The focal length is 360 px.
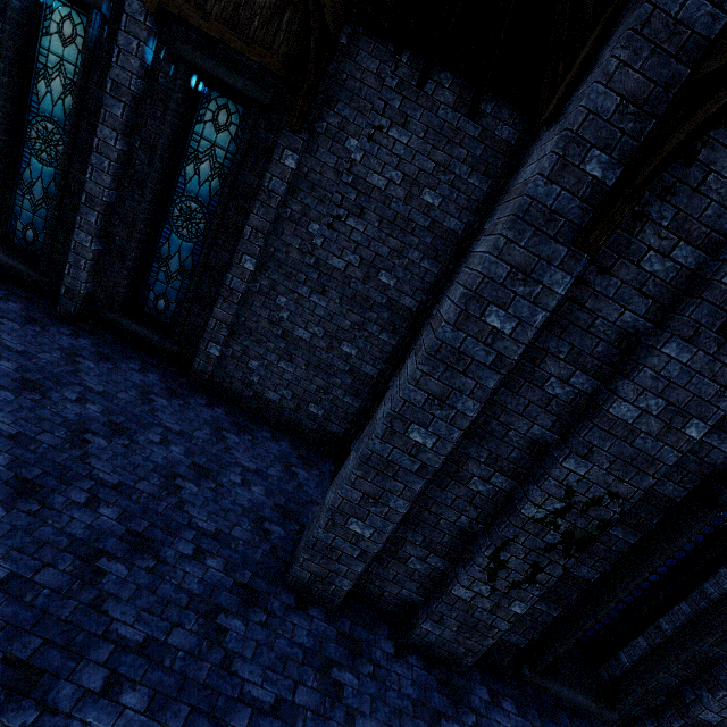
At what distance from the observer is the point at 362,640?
4.83 metres

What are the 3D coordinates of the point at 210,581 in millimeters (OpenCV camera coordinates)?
(-1908, 2716, 4539)

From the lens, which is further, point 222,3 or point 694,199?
point 222,3

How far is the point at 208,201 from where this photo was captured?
707 cm

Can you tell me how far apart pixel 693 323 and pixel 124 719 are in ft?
20.5

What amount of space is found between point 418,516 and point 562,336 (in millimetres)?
2797

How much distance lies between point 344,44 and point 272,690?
28.5ft

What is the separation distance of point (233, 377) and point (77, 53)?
6.41m

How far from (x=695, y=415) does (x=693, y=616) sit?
308 centimetres

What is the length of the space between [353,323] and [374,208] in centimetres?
209

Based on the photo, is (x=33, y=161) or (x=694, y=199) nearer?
(x=694, y=199)

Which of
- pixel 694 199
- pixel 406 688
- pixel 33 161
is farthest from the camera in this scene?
pixel 33 161

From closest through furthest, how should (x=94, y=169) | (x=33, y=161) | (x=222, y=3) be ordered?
(x=222, y=3) < (x=94, y=169) < (x=33, y=161)

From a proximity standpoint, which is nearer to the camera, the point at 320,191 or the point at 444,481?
the point at 444,481

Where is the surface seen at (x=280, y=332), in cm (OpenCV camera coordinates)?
(-167, -63, 729)

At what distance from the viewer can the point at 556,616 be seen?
16.4 feet

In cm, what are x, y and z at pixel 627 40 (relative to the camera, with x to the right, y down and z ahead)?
(203, -249, 280)

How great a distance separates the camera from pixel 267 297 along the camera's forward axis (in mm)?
7090

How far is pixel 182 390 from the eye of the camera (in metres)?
7.47

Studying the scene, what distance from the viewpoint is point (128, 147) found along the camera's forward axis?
6676 millimetres

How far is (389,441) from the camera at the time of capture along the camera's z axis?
13.4 feet

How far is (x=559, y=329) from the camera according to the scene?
12.5ft

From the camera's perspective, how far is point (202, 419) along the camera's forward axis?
7004 millimetres
